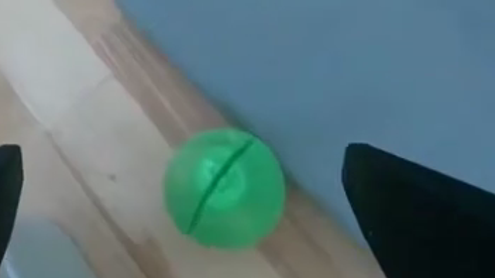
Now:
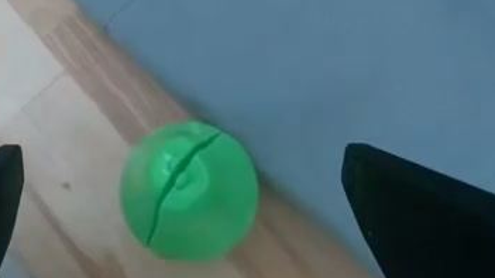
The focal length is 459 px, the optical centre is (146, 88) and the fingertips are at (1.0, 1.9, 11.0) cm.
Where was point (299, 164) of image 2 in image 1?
[322, 168]
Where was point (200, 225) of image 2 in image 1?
[236, 220]
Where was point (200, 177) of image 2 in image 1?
[238, 182]
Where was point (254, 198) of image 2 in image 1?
[282, 197]
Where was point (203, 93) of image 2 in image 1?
[236, 99]
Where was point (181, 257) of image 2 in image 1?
[217, 245]
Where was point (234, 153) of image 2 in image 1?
[266, 159]
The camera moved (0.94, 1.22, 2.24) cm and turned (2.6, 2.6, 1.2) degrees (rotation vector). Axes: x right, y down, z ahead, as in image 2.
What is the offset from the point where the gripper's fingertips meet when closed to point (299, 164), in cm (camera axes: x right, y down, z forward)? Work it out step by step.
Match in image 1: (322, 168)
Lens distortion: small
With the camera's turn undone = (322, 168) rotated by (-2.6, -2.6, -1.2) degrees = (302, 185)
Disparity in y = 185 - 164 = 21 px
Pixels from centre = 185 - 88 = 97 px
Depth = (focal length · move down - pixels from centre · move ahead) / disparity = (459 · 1.22 - 97 · 2.24) / 21 = (559.98 - 217.28) / 21 = 342.7 / 21 = 16.3 cm
Right of the camera = (x - centre x) · depth / focal length = (299 - 146) · 16.3 / 459 = 5.4 cm
Down from the camera = (y - centre y) · depth / focal length = (164 - 88) · 16.3 / 459 = 2.7 cm
From the fingertips = (right, down, depth) - fingertips = (5.4, 2.7, 16.3) - (1.0, 1.9, 11.0) = (4.4, 0.8, 5.3) cm
Between the fingers? no
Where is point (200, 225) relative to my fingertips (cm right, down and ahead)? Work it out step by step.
Match in image 1: (236, 220)
Lens distortion: small
With the camera's turn undone = (236, 220) rotated by (-2.6, -2.6, -1.2) degrees = (219, 240)
Disparity in x = 219 - 200 = 19 px
Pixels from centre = 219 - 146 = 73 px
Depth = (focal length · move right - pixels from centre · move ahead) / disparity = (459 · 0.94 - 73 · 2.24) / 19 = (431.46 - 163.52) / 19 = 267.94 / 19 = 14.1 cm
Right of the camera = (x - centre x) · depth / focal length = (200 - 146) · 14.1 / 459 = 1.7 cm
Down from the camera = (y - centre y) · depth / focal length = (225 - 88) · 14.1 / 459 = 4.2 cm
From the fingertips = (right, down, depth) - fingertips = (1.7, 4.2, 14.1) - (1.0, 1.9, 11.0) = (0.7, 2.3, 3.1) cm
Between the fingers? no
